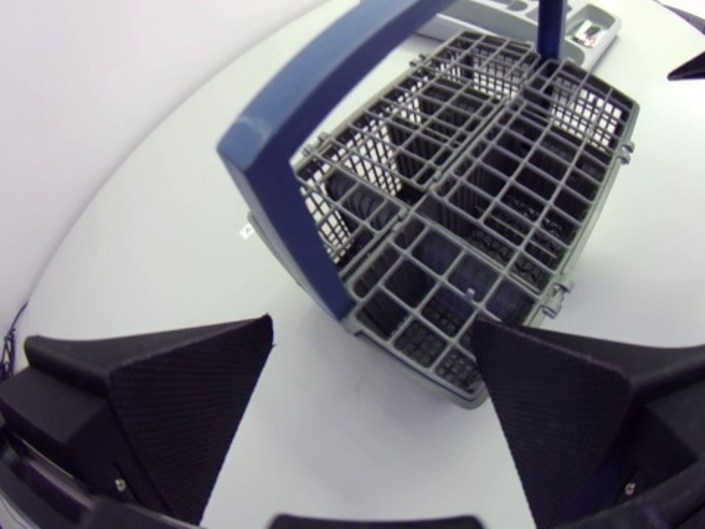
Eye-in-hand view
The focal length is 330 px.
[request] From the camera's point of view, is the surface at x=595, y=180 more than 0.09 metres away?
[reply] Yes.
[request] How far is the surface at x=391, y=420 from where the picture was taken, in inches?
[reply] 8.8 inches.
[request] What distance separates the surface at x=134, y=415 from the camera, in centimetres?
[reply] 4.6 centimetres.
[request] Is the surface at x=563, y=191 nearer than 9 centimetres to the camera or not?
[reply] No.
